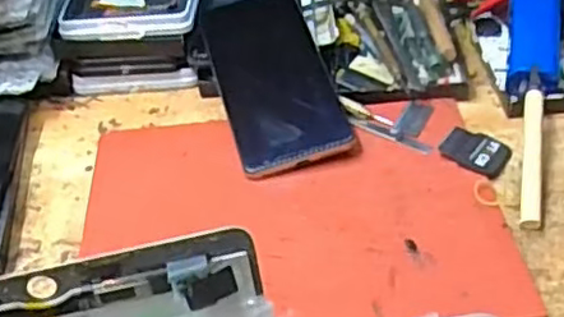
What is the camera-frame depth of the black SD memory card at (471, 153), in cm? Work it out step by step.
Edge pixels: (445, 138), (505, 167)
True size across the line of sight ~ 4.4 cm
Size in the image = sqrt((505 - 445)**2 + (167 - 138)**2) = 67 px
Focal length ~ 780 px
Distance from the camera = focal length * true size / size in the image = 780 * 4.4 / 67 = 51.2 cm
